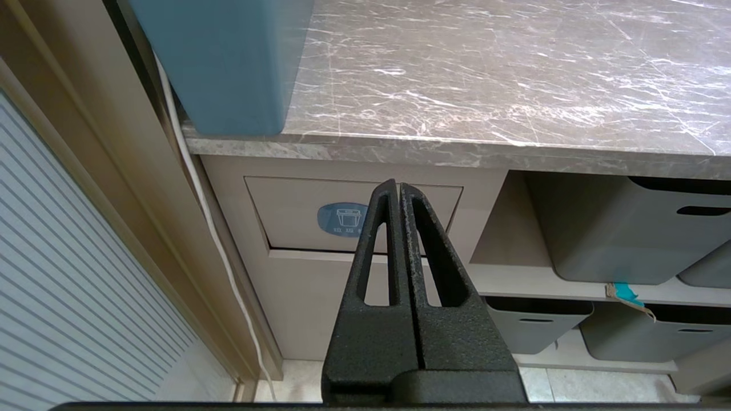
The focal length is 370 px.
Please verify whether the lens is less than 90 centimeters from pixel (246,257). yes
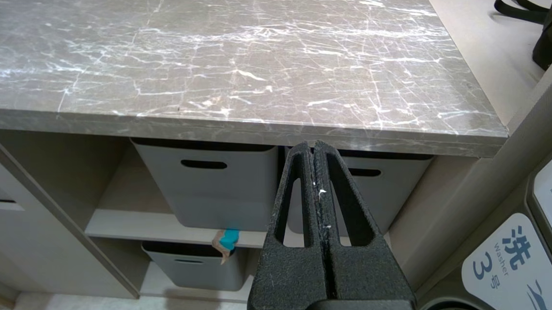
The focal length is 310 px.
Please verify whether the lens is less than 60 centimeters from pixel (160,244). no
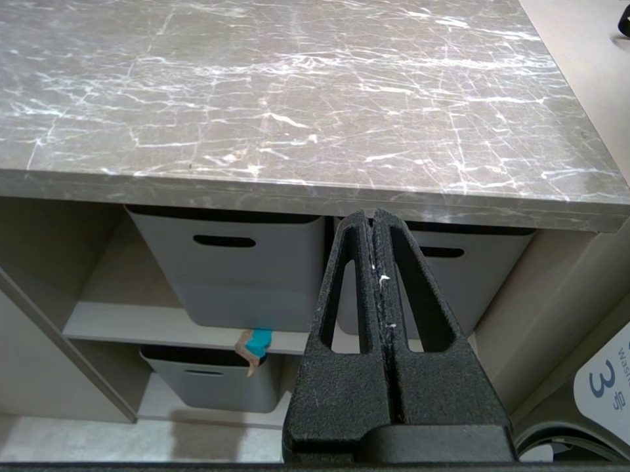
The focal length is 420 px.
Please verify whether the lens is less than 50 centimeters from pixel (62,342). no
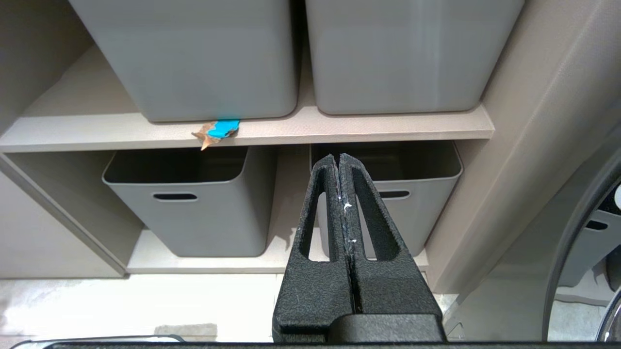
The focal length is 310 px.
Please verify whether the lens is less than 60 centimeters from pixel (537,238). yes
